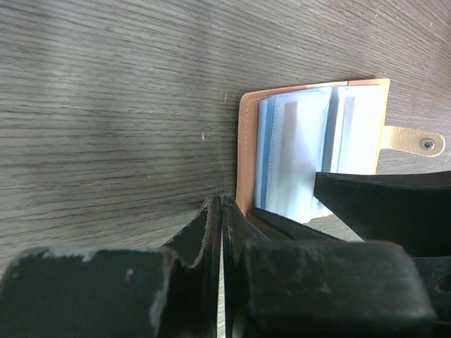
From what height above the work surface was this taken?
~4.4 in.

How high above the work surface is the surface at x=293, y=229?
~1.7 in.

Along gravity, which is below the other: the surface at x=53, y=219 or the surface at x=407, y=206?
The surface at x=53, y=219.

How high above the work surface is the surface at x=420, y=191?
~3.0 in.

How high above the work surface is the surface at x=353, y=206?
~1.7 in.

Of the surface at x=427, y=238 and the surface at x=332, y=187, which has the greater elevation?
The surface at x=427, y=238.

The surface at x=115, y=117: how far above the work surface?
~0.0 in.

